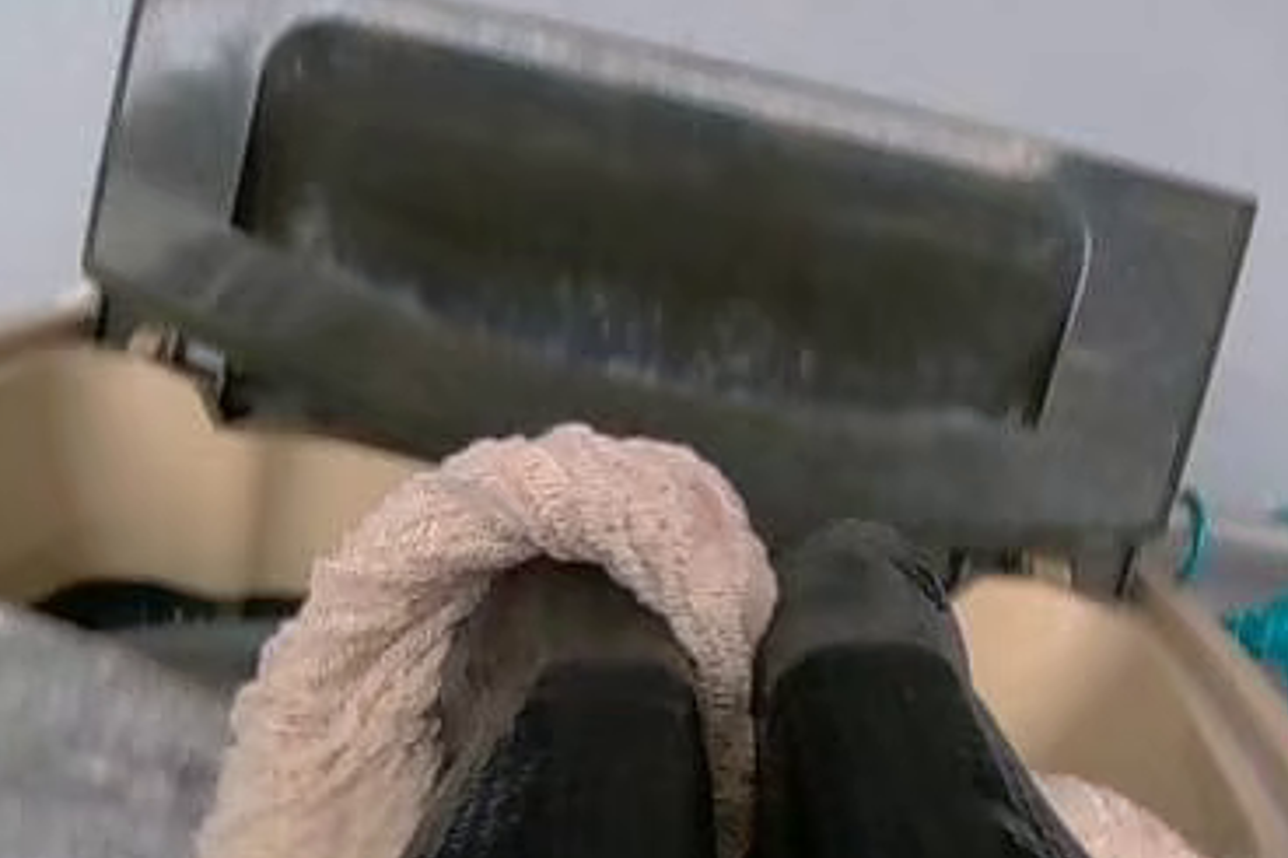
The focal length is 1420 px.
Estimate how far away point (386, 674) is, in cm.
9.6
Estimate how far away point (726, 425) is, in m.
0.458
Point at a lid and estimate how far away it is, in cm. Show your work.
Pixel: (446, 222)
Opposite edges: (107, 151), (1198, 405)
Size in pixels = √((1198 − 107)² + (405 − 151)²) = 1120 px
True size ≈ 37.2 cm
Depth = focal length × true size / size in pixels = 1420 × 37.2 / 1120 = 47.2 cm
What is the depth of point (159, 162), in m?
0.480
